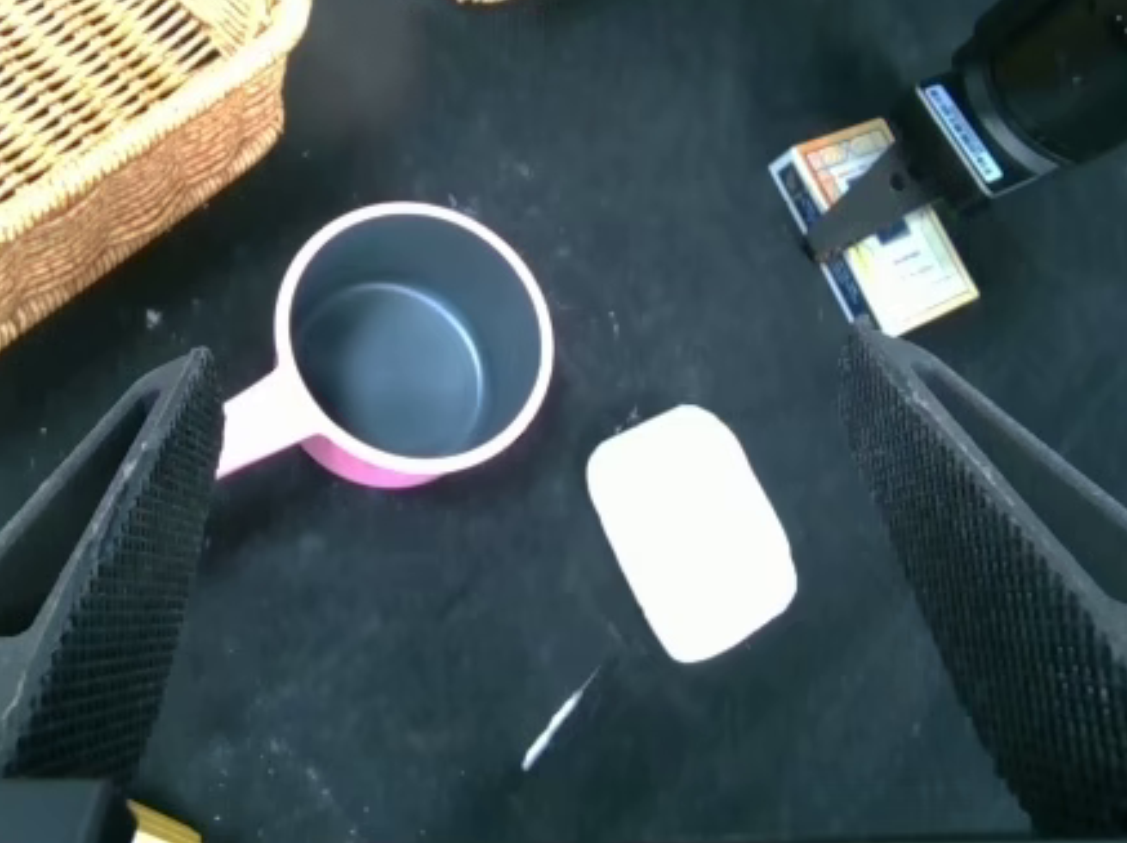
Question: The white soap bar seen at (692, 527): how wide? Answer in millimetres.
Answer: 60 mm, roughly.

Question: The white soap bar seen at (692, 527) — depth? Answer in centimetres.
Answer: It's roughly 30.0 cm from the lens.

